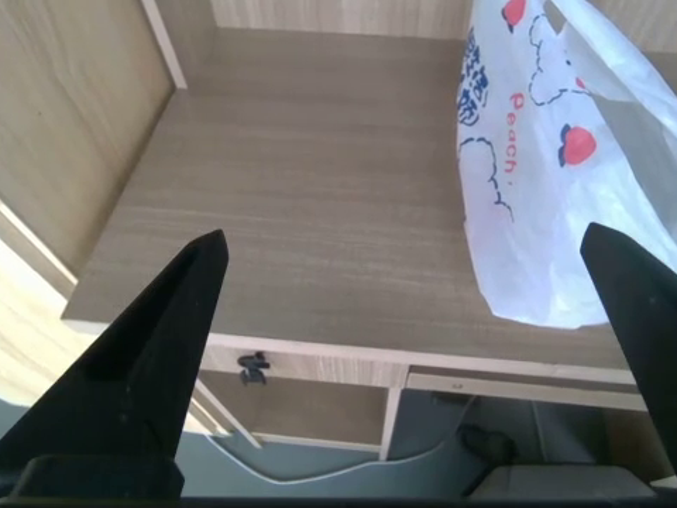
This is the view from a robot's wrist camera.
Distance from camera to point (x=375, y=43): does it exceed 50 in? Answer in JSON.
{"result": false}
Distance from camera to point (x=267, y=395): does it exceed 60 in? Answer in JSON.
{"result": false}
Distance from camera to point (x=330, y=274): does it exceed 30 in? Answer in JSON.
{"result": false}
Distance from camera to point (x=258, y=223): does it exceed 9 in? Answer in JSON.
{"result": true}
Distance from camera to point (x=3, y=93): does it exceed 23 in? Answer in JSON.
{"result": false}
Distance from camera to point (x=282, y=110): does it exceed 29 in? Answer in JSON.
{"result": false}
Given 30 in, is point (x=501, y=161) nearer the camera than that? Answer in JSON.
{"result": true}
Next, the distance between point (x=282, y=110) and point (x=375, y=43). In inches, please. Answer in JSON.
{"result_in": 7.5}
